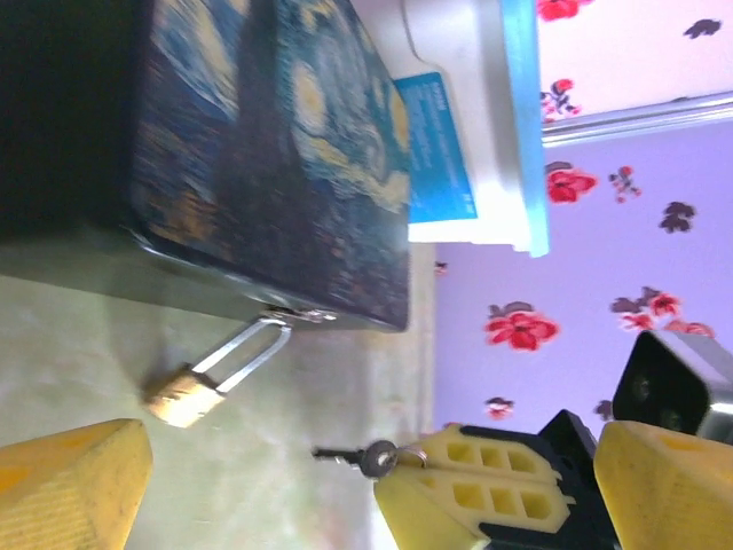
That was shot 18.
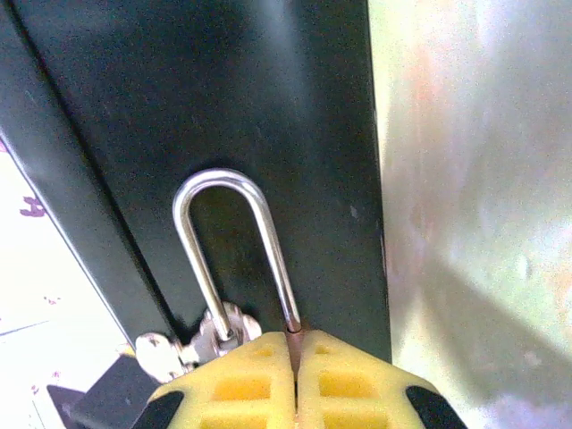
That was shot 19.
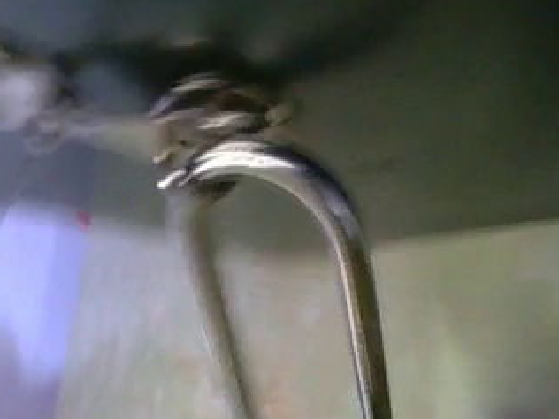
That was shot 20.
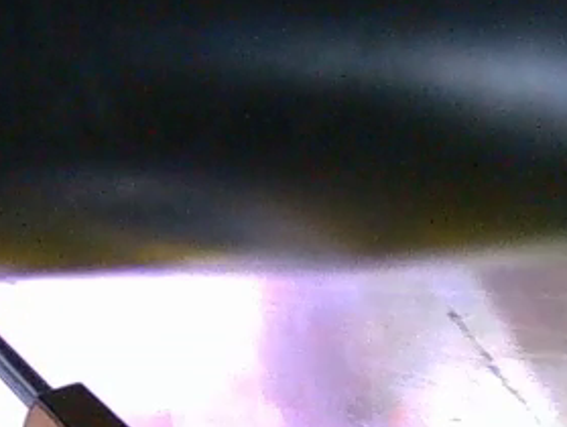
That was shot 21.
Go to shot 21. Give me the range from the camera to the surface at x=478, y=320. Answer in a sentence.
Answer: As far as I can tell, the surface at x=478, y=320 is 12.4 centimeters from the camera.
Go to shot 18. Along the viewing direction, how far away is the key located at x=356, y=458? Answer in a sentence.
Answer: As far as I can tell, the key located at x=356, y=458 is 16.1 centimeters from the camera.
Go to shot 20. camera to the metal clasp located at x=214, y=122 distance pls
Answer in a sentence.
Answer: The metal clasp located at x=214, y=122 is at a depth of 8.2 centimeters.
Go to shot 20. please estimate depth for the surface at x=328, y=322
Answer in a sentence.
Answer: As far as I can tell, the surface at x=328, y=322 is 16.5 centimeters from the camera.
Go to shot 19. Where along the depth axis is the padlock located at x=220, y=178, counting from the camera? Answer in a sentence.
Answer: Relative to the camera, the padlock located at x=220, y=178 sits at a depth of 8.4 centimeters.
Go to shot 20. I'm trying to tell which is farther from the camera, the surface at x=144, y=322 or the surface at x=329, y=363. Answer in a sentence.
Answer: Out of the surface at x=144, y=322 and the surface at x=329, y=363, the one further from the camera is the surface at x=144, y=322.
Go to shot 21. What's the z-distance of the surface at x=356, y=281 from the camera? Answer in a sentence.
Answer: Along the camera's viewing axis, the surface at x=356, y=281 is 17.3 centimeters out.
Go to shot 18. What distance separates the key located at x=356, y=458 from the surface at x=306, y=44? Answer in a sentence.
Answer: From the key located at x=356, y=458 to the surface at x=306, y=44 it is 17.5 centimeters.
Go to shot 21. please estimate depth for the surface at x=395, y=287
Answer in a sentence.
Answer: As far as I can tell, the surface at x=395, y=287 is 15.3 centimeters from the camera.
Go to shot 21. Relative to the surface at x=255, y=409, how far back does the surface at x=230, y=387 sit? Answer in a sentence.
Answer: From the camera, the surface at x=230, y=387 is more distant than the surface at x=255, y=409 by 4.8 centimeters.
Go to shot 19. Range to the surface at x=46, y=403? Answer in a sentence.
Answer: The picture puts the surface at x=46, y=403 at a depth of 21.3 centimeters.
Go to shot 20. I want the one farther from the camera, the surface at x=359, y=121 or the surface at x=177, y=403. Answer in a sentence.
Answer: Looking at the surface at x=359, y=121 and the surface at x=177, y=403, the one further back is the surface at x=177, y=403.
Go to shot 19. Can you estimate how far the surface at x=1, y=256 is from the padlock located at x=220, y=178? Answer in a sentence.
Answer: distance from the padlock located at x=220, y=178 to the surface at x=1, y=256 is roughly 81.9 centimeters
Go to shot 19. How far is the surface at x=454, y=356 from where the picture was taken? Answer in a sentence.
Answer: Measured from the camera, the surface at x=454, y=356 is 8.6 centimeters away.
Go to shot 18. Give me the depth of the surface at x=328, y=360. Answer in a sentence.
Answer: Seen from the camera, the surface at x=328, y=360 lies at a depth of 38.8 centimeters.
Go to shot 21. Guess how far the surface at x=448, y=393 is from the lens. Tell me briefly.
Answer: The camera depth at the surface at x=448, y=393 is 13.7 centimeters.
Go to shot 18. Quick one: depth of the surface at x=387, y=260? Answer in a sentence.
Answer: As far as I can tell, the surface at x=387, y=260 is 28.4 centimeters from the camera.
